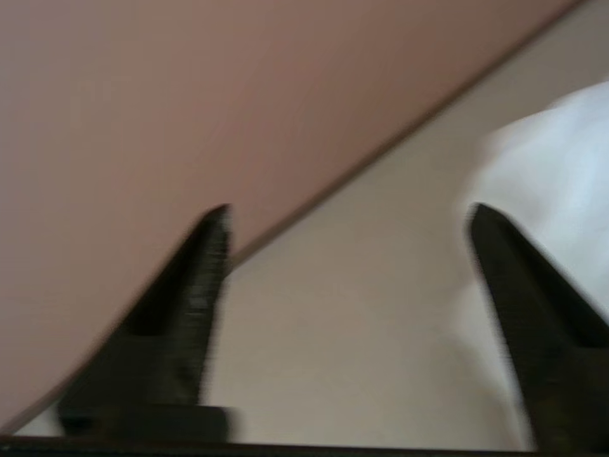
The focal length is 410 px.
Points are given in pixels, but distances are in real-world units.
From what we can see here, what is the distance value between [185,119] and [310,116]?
0.312m

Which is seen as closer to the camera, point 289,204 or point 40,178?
point 40,178

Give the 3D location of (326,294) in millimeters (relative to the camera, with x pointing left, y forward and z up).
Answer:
(-58, 1060, -171)

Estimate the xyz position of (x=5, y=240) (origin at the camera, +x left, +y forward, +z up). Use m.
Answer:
(0.585, 0.816, -0.024)

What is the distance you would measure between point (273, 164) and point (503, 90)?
28.90 inches

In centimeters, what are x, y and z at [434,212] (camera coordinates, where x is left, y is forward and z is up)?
(-34.1, 107.3, 4.2)

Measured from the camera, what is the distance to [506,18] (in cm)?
117.6

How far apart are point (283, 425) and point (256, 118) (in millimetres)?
700

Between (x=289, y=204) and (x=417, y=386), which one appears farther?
(x=289, y=204)

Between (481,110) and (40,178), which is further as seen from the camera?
(481,110)

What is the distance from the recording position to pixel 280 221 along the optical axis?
117.2cm

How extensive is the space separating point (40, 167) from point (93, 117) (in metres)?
0.137

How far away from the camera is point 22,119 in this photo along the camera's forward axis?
71.7 centimetres

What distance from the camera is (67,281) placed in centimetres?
94.0

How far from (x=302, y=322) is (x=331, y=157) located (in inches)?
17.80

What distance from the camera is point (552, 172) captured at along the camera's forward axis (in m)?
0.405

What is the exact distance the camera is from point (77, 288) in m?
0.965

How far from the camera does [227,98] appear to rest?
890 millimetres

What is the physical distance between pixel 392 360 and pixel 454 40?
0.870 m

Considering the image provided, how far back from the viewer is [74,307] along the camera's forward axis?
99.0 centimetres

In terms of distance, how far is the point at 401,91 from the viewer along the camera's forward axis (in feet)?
3.718
